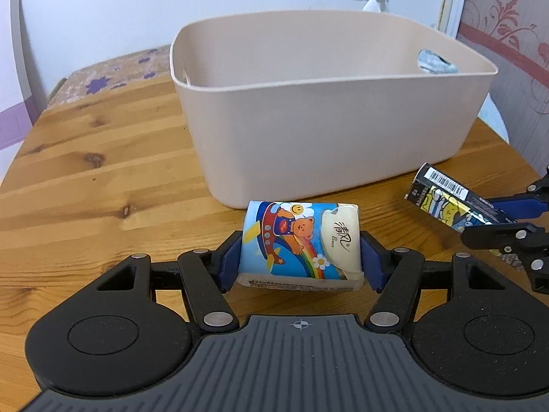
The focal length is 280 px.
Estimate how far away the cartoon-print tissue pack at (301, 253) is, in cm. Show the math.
Physical size: about 4.5 cm
Opposite edges: (300, 289), (303, 202)
Size in the image = sqrt((303 - 300)^2 + (289 - 202)^2) = 87 px
Distance from the camera = focal length * physical size / size in the image = 280 * 4.5 / 87 = 14.5 cm
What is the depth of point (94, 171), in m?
0.26
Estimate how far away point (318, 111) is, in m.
0.17
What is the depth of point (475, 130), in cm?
35.2
